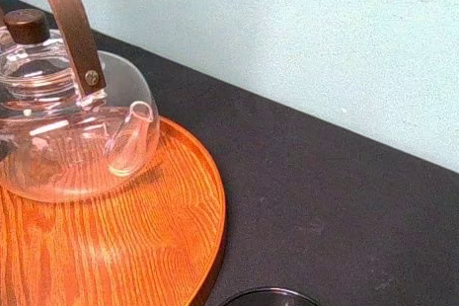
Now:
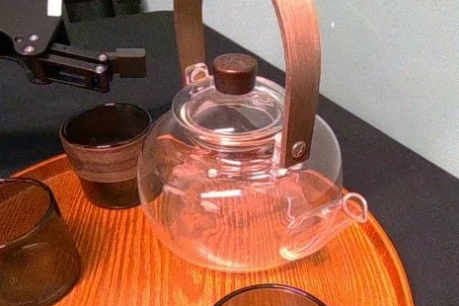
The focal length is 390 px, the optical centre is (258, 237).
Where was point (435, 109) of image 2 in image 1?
[238, 44]
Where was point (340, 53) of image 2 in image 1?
[156, 12]
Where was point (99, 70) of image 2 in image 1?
out of view
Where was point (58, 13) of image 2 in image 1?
out of view
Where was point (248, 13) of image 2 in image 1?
out of view
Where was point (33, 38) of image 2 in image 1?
out of view
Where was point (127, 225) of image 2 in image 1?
out of view
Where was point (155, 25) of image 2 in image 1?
out of view
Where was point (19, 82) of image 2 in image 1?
out of view
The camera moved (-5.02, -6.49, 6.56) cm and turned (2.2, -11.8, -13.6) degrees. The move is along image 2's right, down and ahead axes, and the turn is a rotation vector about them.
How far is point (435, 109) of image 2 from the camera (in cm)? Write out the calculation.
In image 1: (238, 44)
Lens distortion: small
Without the rotation = (238, 44) rotated by (-2.2, 11.8, 13.6) degrees = (362, 68)
Shift in x = 362 − 435 = -73 px
Pixels from centre = 362 − 258 = 104 px
Depth = (focal length × move right − pixels from centre × move ahead) / shift = (390 × (-5.02) − 104 × 6.56) / (-73) = (-1957.8 − 682.24) / (-73) = -2640.04 / (-73) = 36.2 cm
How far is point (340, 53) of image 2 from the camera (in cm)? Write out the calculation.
In image 1: (156, 12)
Lens distortion: small
Without the rotation = (156, 12) rotated by (-2.2, 11.8, 13.6) degrees = (290, 28)
Shift in x = 290 − 340 = -50 px
Pixels from centre = 290 − 258 = 32 px
Depth = (focal length × move right − pixels from centre × move ahead) / shift = (390 × (-5.02) − 32 × 6.56) / (-50) = (-1957.8 − 209.92) / (-50) = -2167.72 / (-50) = 43.4 cm
